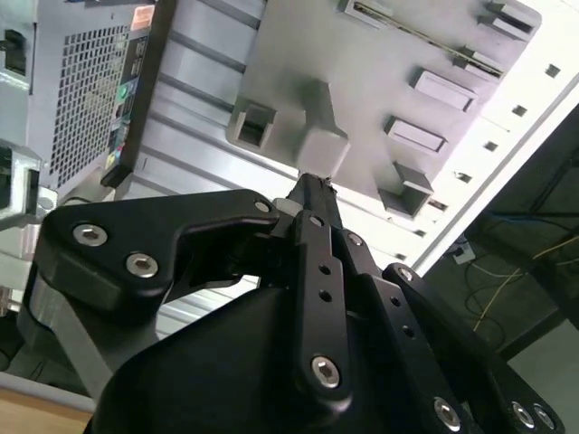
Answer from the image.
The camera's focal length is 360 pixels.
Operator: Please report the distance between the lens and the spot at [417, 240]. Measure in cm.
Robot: 42.1 cm
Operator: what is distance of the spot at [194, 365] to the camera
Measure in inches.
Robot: 2.4 in
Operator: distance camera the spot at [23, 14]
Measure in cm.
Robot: 16.0 cm
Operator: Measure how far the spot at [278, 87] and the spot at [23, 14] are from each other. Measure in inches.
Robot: 8.0 in
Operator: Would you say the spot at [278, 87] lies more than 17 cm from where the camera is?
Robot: yes
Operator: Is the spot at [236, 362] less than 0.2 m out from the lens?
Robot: yes
